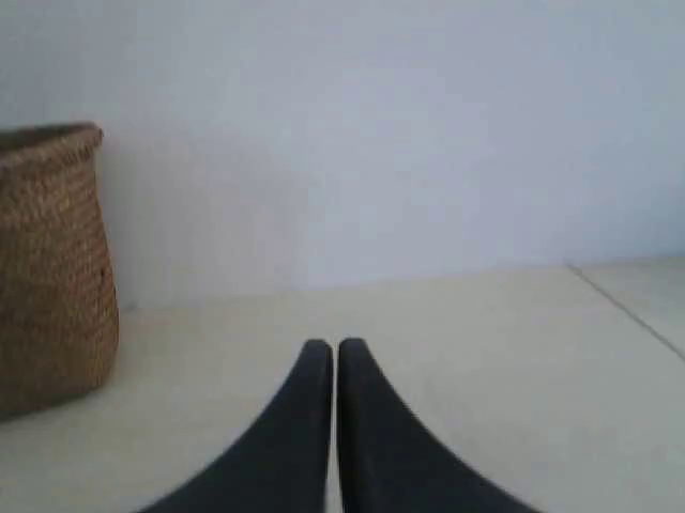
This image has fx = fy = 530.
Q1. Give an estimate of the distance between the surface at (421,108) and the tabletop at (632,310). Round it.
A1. About 14 inches.

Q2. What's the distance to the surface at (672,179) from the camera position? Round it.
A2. Roughly 28 inches.

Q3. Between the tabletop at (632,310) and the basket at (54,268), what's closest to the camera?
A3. The closer one is the basket.

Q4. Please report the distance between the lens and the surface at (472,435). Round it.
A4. Approximately 17 inches.

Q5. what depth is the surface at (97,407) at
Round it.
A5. Around 21 inches.

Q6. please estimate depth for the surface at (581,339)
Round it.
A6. Approximately 23 inches.

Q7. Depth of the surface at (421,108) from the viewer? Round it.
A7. That's 25 inches.

